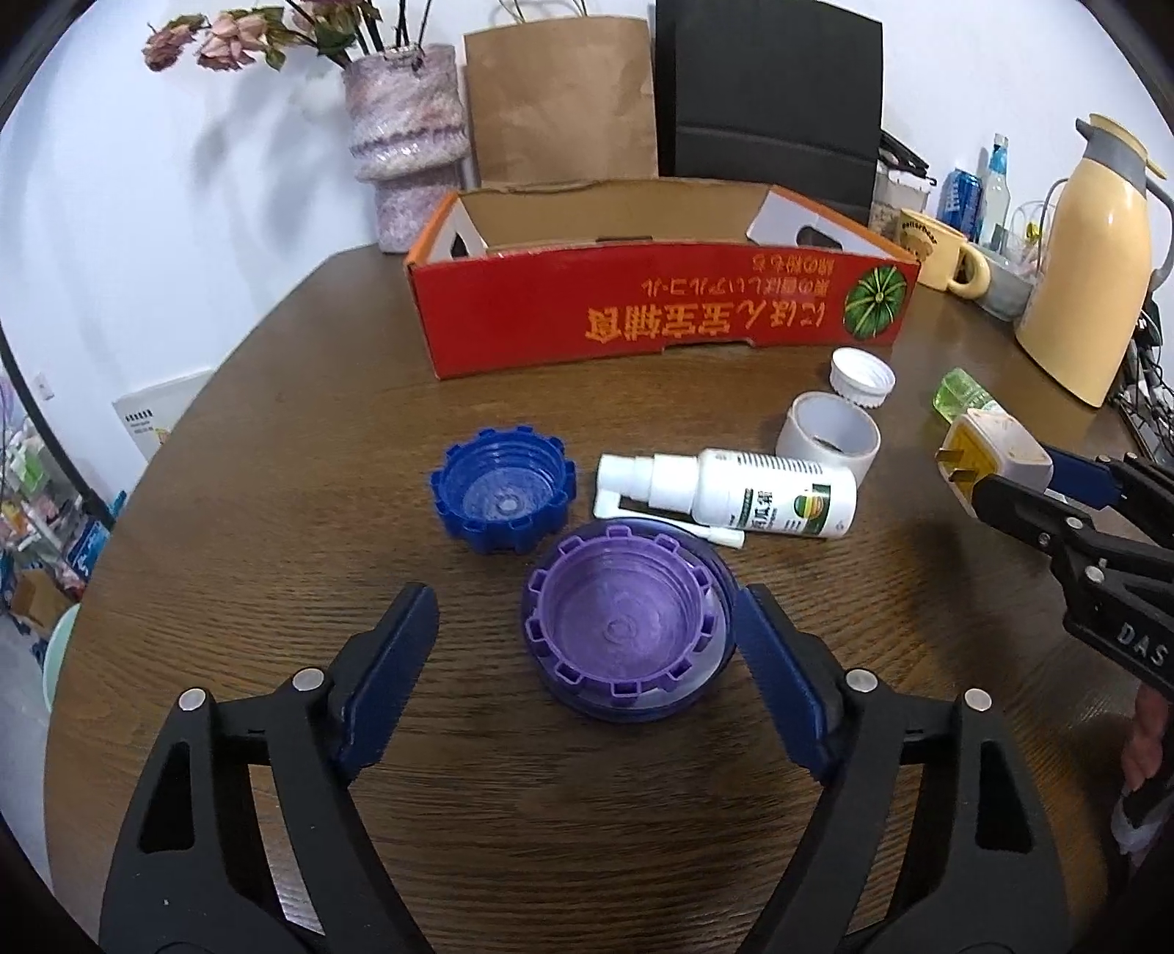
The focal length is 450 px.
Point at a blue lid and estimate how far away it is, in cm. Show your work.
Location: (503, 488)
Endpoints: (433, 491), (575, 488)
Apparent size = sqrt((575 - 433)^2 + (491 - 488)^2) = 142 px
Real size: about 5.1 cm
Depth = focal length * real size / apparent size = 450 * 5.1 / 142 = 16.2 cm
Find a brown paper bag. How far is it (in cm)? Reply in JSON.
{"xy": [560, 94], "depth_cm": 35.8}
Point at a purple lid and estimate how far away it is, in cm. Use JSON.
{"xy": [621, 621], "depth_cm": 12.1}
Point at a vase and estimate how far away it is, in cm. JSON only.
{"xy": [409, 140], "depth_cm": 33.4}
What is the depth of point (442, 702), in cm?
12.1
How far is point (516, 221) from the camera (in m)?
0.379
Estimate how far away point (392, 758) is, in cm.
10.7
